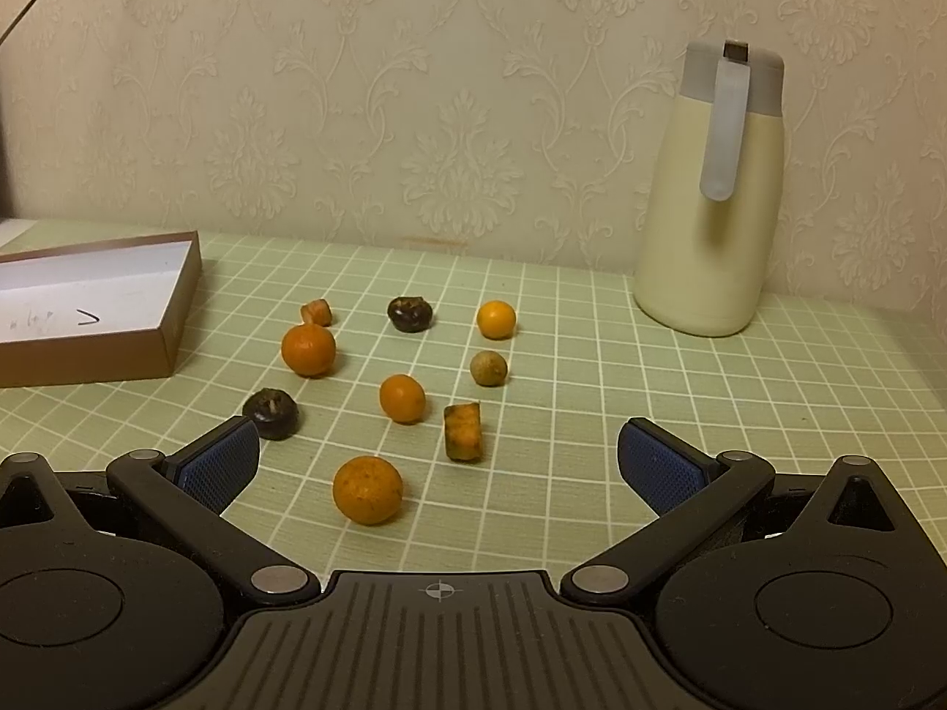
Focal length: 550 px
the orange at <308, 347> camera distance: 40.7 cm
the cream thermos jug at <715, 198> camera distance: 38.3 cm
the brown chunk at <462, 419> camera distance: 34.0 cm
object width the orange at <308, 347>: 4.3 cm
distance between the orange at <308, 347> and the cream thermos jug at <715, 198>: 33.4 cm
